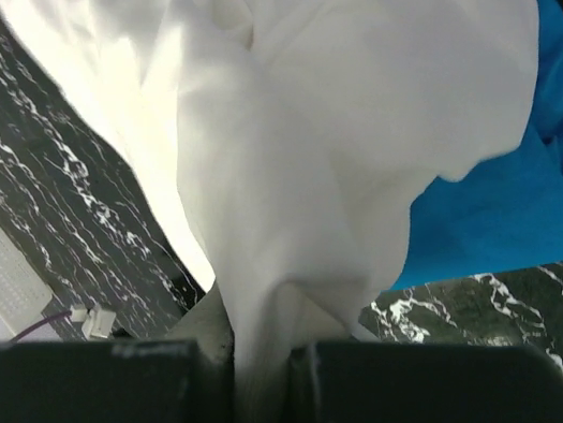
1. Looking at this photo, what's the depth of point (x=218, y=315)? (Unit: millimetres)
90 millimetres
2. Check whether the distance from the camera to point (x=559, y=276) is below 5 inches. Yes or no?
No
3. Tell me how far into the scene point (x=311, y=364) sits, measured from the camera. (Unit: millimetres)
36 millimetres
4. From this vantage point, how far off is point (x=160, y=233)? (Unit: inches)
20.8 inches
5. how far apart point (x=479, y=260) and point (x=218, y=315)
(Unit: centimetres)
13.2 centimetres
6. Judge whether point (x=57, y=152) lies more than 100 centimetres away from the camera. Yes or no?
No
